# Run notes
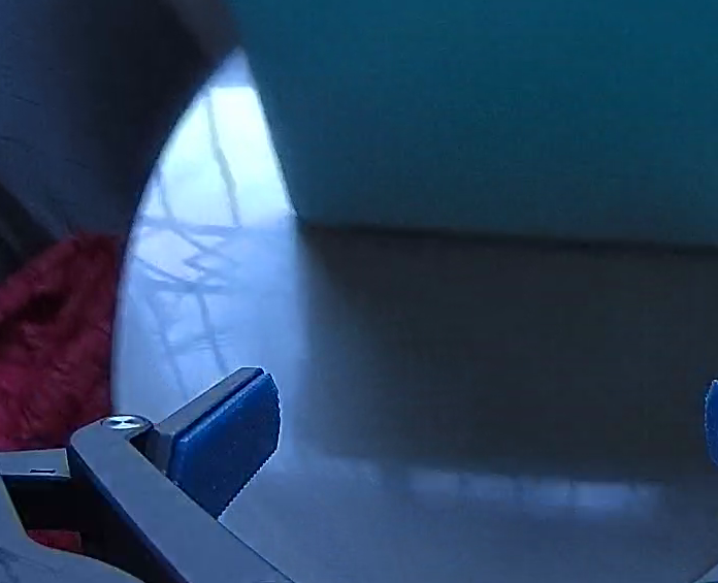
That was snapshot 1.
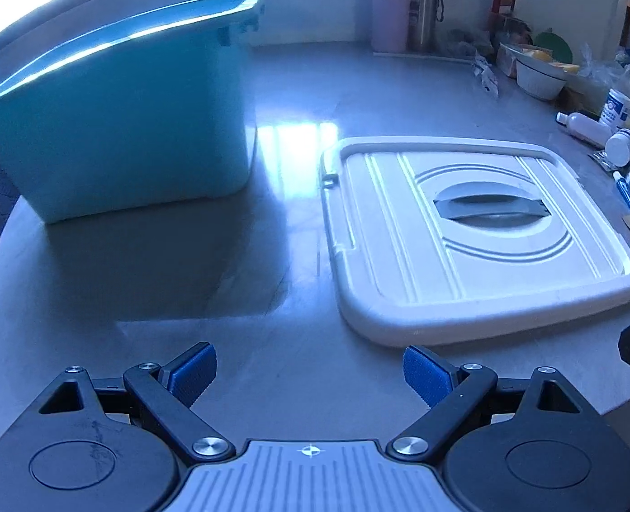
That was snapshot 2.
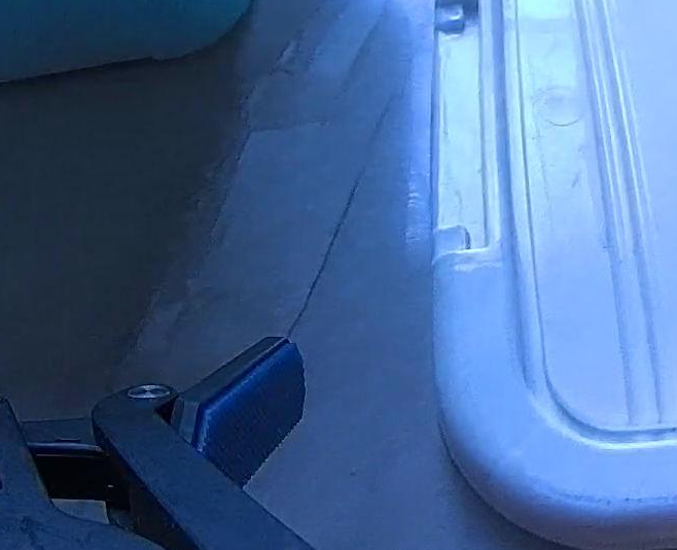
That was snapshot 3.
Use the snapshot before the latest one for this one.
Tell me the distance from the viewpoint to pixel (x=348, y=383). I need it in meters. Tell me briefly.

The distance between the lens and pixel (x=348, y=383) is 0.199 m.

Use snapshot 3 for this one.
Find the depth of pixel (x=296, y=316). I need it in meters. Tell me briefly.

The range from the camera to pixel (x=296, y=316) is 0.206 m.

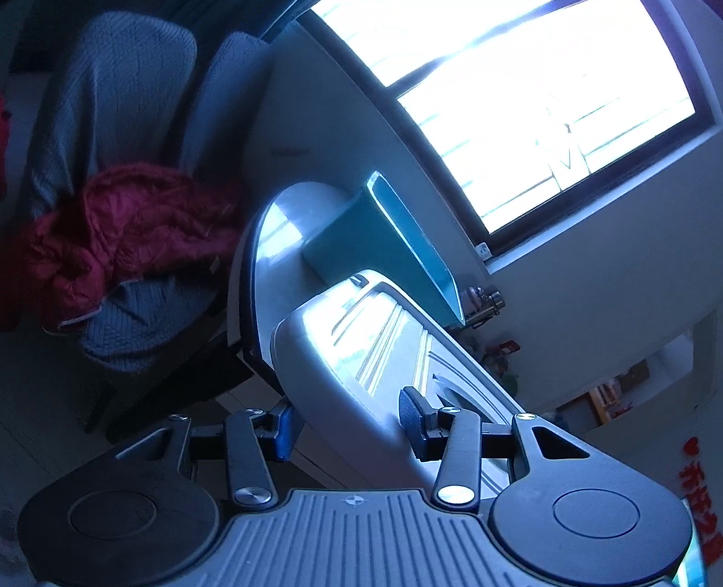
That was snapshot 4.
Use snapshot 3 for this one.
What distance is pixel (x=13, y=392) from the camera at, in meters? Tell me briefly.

Along the camera's viewing axis, pixel (x=13, y=392) is 0.220 m out.

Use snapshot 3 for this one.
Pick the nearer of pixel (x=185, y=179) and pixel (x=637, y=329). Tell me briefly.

Comparing pixel (x=185, y=179) with pixel (x=637, y=329), the nearer to the camera is pixel (x=637, y=329).

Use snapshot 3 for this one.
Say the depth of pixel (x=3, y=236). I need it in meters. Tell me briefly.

The camera is separated from pixel (x=3, y=236) by 0.248 m.

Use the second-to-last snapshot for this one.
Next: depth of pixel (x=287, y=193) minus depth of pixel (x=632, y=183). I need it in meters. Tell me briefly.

The additional distance from the camera to pixel (x=287, y=193), beyond pixel (x=632, y=183), is 0.042 m.

